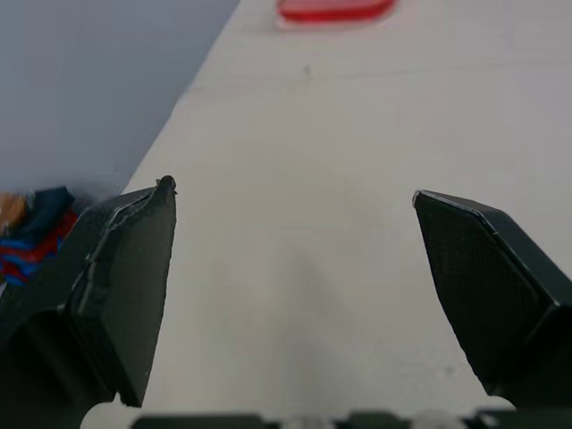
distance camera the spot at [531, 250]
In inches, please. ~2.5 in
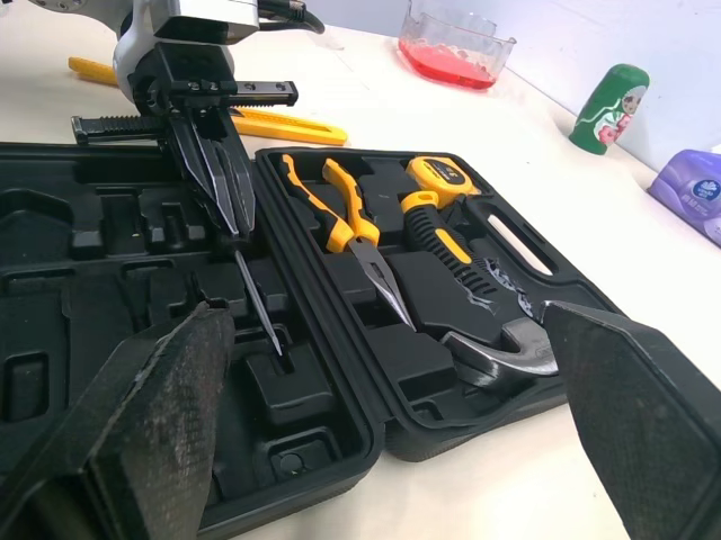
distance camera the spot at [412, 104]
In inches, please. ~21.7 in
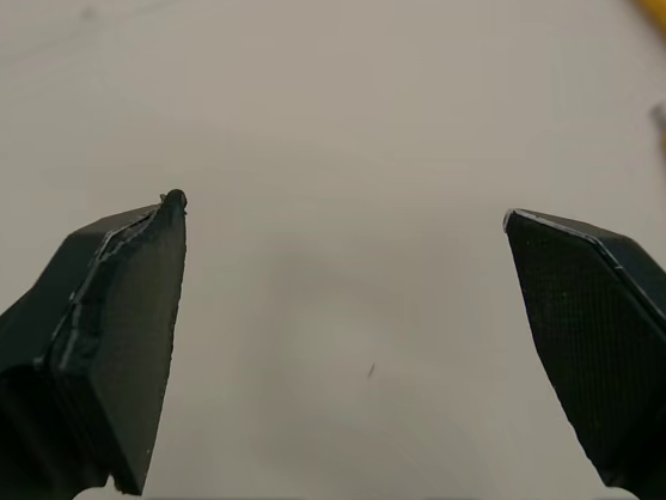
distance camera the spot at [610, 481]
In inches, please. ~2.7 in
